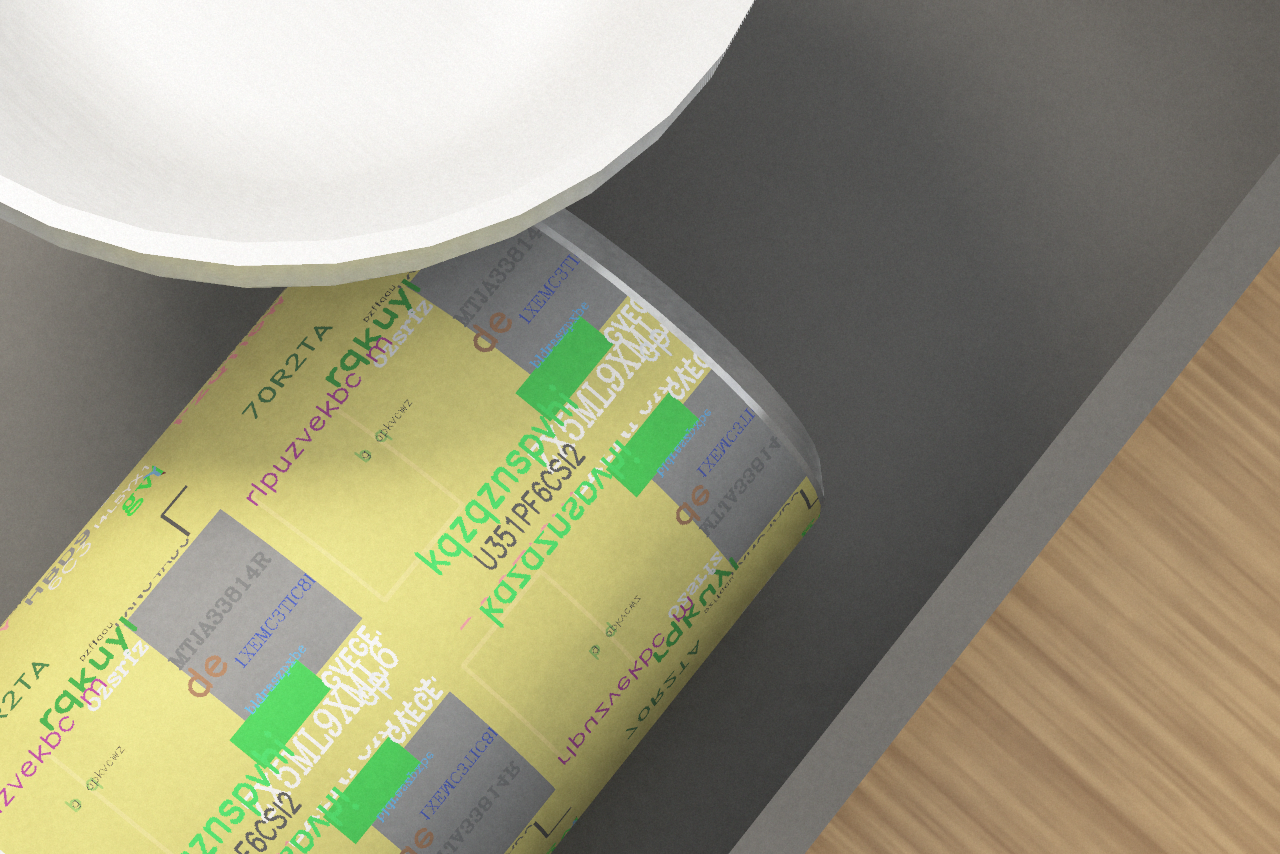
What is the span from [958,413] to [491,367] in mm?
100

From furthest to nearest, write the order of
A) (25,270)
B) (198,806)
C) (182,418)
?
(25,270) > (182,418) > (198,806)

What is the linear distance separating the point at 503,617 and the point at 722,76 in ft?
0.390

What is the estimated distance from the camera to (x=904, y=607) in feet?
1.627

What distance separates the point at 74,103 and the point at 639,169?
98 millimetres

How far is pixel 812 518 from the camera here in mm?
456

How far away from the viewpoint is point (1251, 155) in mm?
510

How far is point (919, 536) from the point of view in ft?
1.634

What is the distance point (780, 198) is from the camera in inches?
19.98

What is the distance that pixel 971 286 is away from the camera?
50.6 cm

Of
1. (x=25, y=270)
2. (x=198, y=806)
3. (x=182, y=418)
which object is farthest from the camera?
(x=25, y=270)

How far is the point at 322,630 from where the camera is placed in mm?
419

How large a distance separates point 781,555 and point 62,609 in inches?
3.68

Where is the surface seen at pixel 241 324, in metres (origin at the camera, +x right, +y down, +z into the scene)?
(-0.058, -0.015, 0.502)

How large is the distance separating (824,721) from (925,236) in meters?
0.073

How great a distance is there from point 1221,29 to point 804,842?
6.31 inches

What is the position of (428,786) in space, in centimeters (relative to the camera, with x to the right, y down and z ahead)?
(-2.6, 4.4, 42.2)

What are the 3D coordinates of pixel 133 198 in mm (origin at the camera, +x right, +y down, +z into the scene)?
(-63, -28, 431)

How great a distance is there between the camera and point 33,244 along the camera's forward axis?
0.504m

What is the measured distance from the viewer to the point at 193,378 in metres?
0.500

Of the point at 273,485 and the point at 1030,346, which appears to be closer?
the point at 273,485
